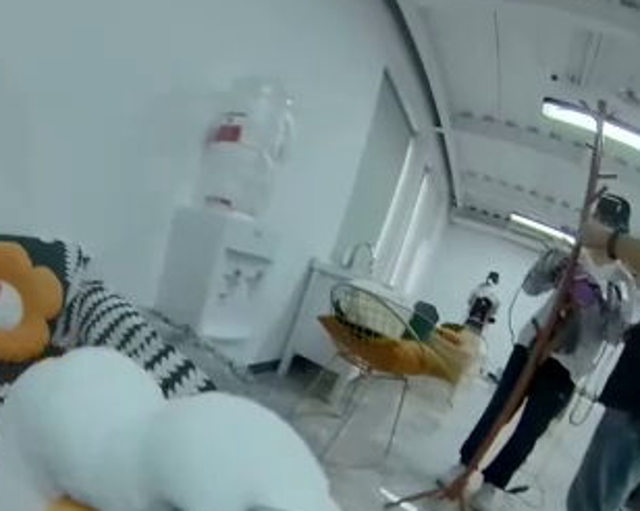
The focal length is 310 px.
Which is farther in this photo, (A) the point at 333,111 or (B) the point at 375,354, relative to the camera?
(A) the point at 333,111

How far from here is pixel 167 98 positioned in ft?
3.109

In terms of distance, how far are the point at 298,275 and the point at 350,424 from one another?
0.930 metres

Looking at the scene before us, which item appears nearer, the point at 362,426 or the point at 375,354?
the point at 375,354

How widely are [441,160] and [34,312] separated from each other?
473.4cm

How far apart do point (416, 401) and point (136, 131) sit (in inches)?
105.13

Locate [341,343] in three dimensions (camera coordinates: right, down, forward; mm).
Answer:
(105, 378, 1375)

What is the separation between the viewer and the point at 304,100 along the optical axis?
157.0cm

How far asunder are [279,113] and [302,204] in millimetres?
722

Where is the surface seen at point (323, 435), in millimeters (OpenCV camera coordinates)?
(55, 872, 1412)

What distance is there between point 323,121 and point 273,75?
1.482ft

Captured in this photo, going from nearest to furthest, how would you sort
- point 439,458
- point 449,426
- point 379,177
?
1. point 439,458
2. point 449,426
3. point 379,177

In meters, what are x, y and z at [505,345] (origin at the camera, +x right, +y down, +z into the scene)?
(3.145, 1.291, 5.055)

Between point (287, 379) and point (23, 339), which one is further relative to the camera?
point (287, 379)

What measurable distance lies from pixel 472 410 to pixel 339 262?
6.892ft

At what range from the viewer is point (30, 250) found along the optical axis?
1.956ft

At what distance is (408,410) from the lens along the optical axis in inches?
87.97

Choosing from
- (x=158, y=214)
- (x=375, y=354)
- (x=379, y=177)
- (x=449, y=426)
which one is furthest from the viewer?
(x=379, y=177)

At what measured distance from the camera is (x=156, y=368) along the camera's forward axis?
475 millimetres

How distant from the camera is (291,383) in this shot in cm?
192.0

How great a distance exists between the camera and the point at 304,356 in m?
2.005

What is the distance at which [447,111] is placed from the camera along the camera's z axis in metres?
3.419

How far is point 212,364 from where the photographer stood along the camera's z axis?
48.7cm
